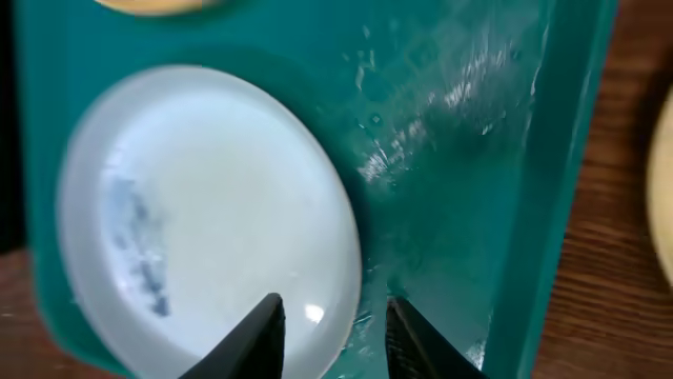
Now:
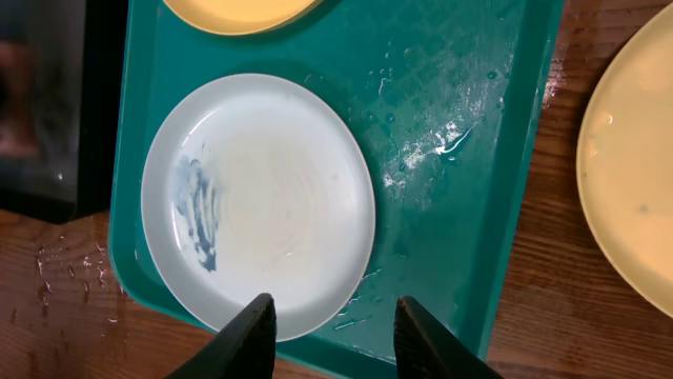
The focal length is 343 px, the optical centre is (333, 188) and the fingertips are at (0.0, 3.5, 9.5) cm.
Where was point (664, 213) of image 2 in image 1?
out of view
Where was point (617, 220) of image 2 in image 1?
out of view
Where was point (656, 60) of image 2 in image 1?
out of view
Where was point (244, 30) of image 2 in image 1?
[166, 7]
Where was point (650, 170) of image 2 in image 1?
out of view
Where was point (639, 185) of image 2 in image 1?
out of view
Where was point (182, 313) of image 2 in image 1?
[125, 368]
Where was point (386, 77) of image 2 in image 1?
[366, 63]
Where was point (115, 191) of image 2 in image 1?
[35, 224]
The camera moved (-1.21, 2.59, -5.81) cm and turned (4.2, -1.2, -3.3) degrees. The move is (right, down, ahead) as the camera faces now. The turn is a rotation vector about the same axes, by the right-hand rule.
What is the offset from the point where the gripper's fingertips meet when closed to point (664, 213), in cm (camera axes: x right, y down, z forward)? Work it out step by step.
Match in image 1: out of view, so can't triangulate
Depth ≈ 17.4 cm
Right of the camera ≈ 17.0 cm
Down from the camera ≈ 1.3 cm
Offset = (right, down, depth) − fingertips = (17.0, 1.3, 17.4) − (0.0, 3.5, 9.5) = (17.0, -2.2, 7.9) cm
Between the fingers? no
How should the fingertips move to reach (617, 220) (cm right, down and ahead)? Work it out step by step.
Match in image 1: out of view, so can't triangulate
Depth ≈ 17.9 cm
Right of the camera ≈ 15.1 cm
Down from the camera ≈ 1.7 cm
Offset = (right, down, depth) − fingertips = (15.1, 1.7, 17.9) − (0.0, 3.5, 9.5) = (15.1, -1.8, 8.4) cm
Between the fingers? no
